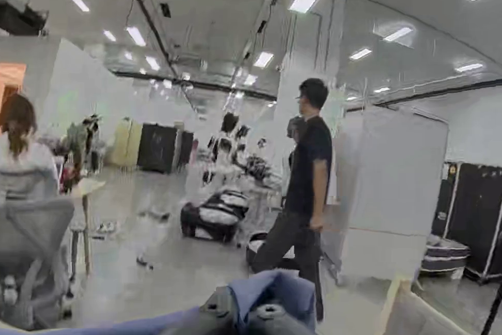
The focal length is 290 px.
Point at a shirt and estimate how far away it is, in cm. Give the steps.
Position in the image: (316, 142)
Edges: (303, 214), (320, 116)
Span in pixels = sqrt((320 - 303)**2 + (214 - 116)**2) = 99 px
Actual span ~ 64.3 cm
Depth = focal length * actual span / span in pixels = 290 * 64.3 / 99 = 188.4 cm
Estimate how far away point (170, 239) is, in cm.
320.6
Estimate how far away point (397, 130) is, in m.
2.610
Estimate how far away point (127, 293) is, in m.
1.865
